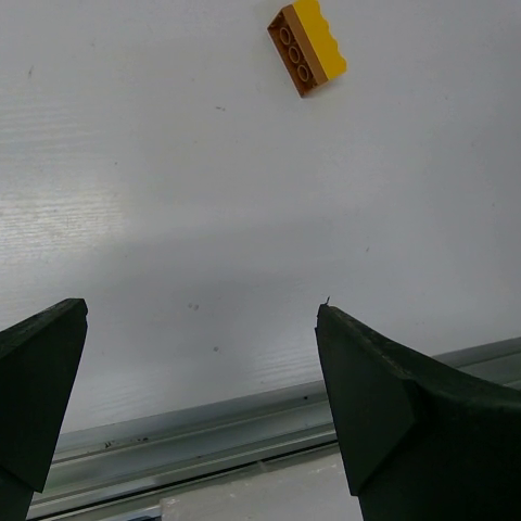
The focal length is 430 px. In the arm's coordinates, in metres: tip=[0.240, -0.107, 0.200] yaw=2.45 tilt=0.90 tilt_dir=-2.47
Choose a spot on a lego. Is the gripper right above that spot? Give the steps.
Lego: at (304, 40)
Going straight down, the gripper lands at: (145, 283)
Offset right in the image ≈ 0.115 m
Offset up in the image ≈ 0.189 m
Image right, in the arm's axes = (cos(yaw), sin(yaw)) = (cos(2.45), sin(2.45)) = (-0.770, 0.638)
Image up, in the arm's axes = (-sin(yaw), cos(yaw)) = (-0.638, -0.770)
Move = offset right · image right + offset up · image up = 0.115 · (-0.770, 0.638) + 0.189 · (-0.638, -0.770) = (-0.209, -0.072) m
Goal = tip + move = (0.240, -0.107) + (-0.209, -0.072) = (0.031, -0.179) m
Length of the move = √((-0.209)² + (-0.072)²) = 0.221 m
Lined up (within 0.02 m)? 0.221 ≥ 0.02, so no
